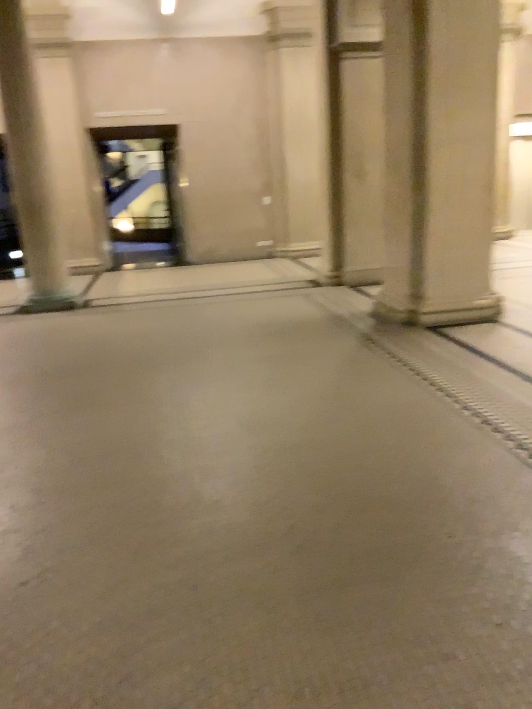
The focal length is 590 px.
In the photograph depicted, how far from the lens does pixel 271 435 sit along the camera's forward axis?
3682mm

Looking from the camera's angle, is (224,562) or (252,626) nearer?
(252,626)

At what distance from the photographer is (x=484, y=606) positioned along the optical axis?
212 centimetres

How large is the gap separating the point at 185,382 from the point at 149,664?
2.89 m

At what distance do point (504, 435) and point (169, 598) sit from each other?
220cm

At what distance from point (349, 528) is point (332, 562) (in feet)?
0.82

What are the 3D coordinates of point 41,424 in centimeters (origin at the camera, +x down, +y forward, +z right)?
(52, 403, -152)

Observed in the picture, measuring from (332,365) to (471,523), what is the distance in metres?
2.41

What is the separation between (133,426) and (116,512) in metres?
1.09

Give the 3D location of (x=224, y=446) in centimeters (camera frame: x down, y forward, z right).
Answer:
(60, 356, -24)

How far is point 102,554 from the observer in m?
2.54

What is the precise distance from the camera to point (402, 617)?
6.83ft

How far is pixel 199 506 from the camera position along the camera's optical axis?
114 inches

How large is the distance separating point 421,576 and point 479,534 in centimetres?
41

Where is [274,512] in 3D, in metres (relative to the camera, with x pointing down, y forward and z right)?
(0.78, 2.80, 0.05)

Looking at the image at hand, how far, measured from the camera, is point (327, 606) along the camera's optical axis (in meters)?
2.16

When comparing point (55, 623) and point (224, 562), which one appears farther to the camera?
point (224, 562)

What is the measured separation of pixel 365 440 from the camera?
3518 millimetres

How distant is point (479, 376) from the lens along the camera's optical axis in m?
4.45

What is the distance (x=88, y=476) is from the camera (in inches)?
128
